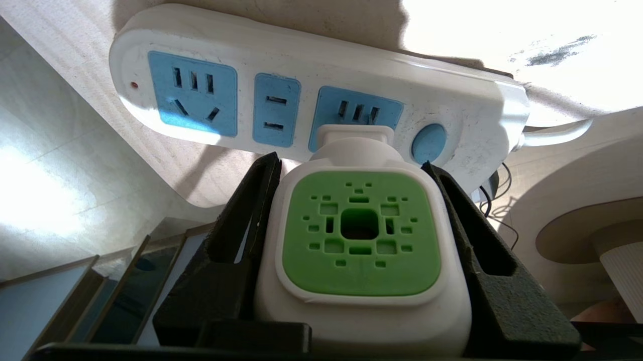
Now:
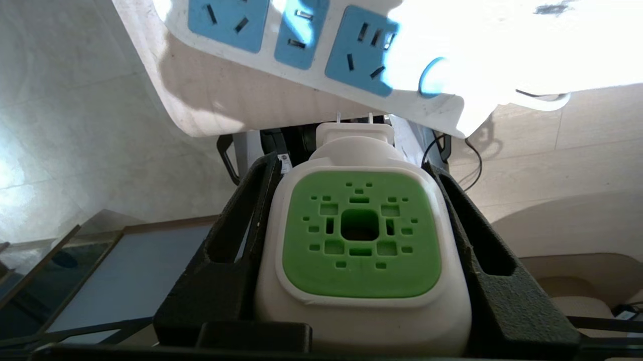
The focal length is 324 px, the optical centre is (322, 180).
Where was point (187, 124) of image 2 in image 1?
[205, 203]
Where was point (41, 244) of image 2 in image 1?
[123, 253]
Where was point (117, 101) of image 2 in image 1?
hidden
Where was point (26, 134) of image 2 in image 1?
[88, 163]
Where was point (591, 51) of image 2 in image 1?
[605, 85]
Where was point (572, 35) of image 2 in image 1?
[578, 76]
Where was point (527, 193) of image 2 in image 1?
[585, 139]
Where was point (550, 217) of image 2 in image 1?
[616, 160]
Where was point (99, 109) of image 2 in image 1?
hidden
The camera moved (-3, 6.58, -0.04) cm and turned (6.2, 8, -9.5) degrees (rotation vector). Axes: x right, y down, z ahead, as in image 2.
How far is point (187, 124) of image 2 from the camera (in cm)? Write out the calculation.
Same point in image 1: (205, 203)
Lens distortion: small
Corrected for the turn = (205, 203) rotated by (-6.2, -8, 9.5) degrees = (144, 216)
Shift in y = 216 - 124 = 92 px
Pixels from centre = 216 - 180 = 36 px
Depth = (focal length * move down - pixels from centre * move ahead) / shift = (324 * 6.58 - 36 * (-0.04)) / 92 = (2131.92 - (-1.44)) / 92 = 2133.36 / 92 = 23.2 cm
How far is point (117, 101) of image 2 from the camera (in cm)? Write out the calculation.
Same point in image 1: hidden, so can't triangulate
Depth by eye ~ 110.6 cm
